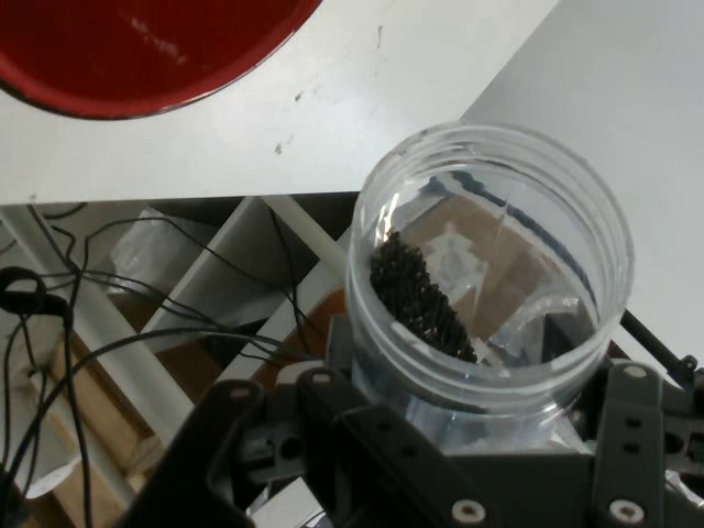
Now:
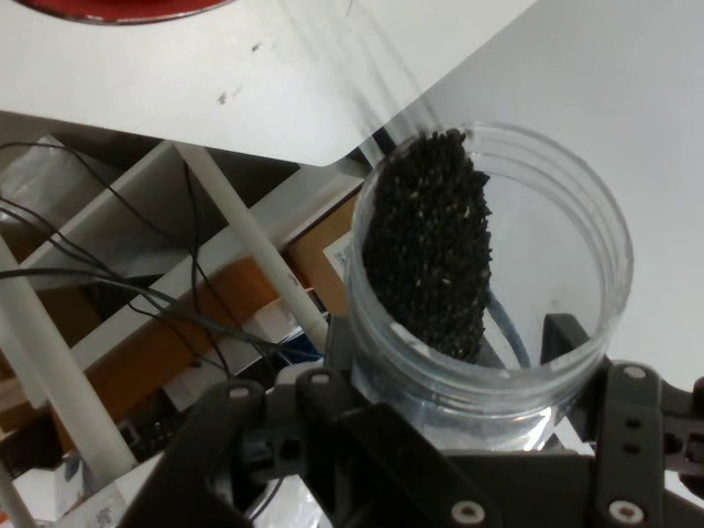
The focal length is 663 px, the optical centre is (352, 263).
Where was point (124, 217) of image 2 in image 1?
[224, 272]
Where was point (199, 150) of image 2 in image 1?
[279, 197]
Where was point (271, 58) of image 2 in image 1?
[315, 103]
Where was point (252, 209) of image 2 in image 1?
[339, 241]
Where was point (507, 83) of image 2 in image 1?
[567, 70]
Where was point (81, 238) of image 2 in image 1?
[190, 298]
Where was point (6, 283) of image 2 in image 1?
[124, 349]
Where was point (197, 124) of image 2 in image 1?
[260, 176]
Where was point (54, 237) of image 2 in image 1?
[165, 302]
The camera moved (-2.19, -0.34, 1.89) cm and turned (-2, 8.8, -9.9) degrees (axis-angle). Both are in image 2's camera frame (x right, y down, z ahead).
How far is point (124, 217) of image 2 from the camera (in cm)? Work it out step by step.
Same point in image 1: (224, 272)
Lens distortion: small
With the camera's turn undone = (224, 272) rotated by (2, -8.8, 9.9) degrees = (117, 217)
Disparity in x = 117 - 124 = -7 px, too small to triangulate
Depth by eye: about 133.3 cm
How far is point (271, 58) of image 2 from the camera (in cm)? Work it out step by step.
Same point in image 1: (315, 103)
Lens distortion: small
With the camera's turn undone = (315, 103) rotated by (2, -8.8, 9.9) degrees = (242, 62)
Disparity in x = 242 - 271 = -29 px
Pixels from centre = 242 - 352 = -110 px
Depth = (focal length * move right - pixels from centre * move ahead) / disparity = (663 * (-2.19) - (-110) * 1.89) / (-29) = (-1451.97 - (-207.9)) / (-29) = -1244.07 / (-29) = 42.9 cm
